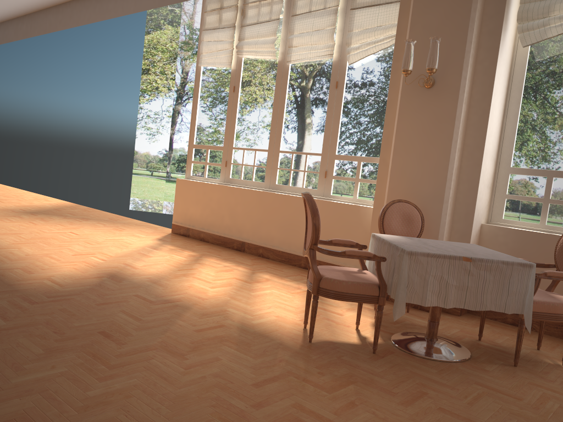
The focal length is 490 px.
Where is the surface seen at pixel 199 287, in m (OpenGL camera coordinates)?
(-0.69, -0.60, -4.11)

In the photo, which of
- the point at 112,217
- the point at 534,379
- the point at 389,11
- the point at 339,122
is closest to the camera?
the point at 534,379

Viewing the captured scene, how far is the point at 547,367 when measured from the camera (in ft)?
10.2

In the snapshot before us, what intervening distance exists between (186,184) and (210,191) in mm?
530

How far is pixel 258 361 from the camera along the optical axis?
2.64 meters

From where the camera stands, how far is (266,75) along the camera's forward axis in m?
6.13

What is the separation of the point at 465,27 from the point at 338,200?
2.15 m

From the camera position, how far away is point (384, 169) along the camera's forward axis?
4.63 metres

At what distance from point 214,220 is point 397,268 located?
399 cm

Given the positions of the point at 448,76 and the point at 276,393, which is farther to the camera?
the point at 448,76

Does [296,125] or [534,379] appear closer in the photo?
[534,379]

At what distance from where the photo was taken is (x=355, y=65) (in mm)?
5271

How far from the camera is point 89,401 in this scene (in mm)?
2015

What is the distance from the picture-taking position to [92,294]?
3.54 m

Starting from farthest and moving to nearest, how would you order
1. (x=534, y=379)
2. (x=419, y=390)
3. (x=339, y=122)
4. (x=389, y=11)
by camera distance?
(x=339, y=122) > (x=389, y=11) > (x=534, y=379) > (x=419, y=390)

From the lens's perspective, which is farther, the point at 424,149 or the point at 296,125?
the point at 296,125

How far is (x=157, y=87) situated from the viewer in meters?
12.7

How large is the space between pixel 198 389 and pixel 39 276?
2279 millimetres

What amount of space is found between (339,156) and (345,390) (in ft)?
11.0

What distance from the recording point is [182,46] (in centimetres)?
1261

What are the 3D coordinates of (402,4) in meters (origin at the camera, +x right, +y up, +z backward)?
(1.12, 1.97, -4.53)

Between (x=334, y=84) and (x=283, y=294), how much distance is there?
253 cm

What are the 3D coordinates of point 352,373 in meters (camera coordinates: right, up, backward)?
(0.38, -0.85, -2.63)
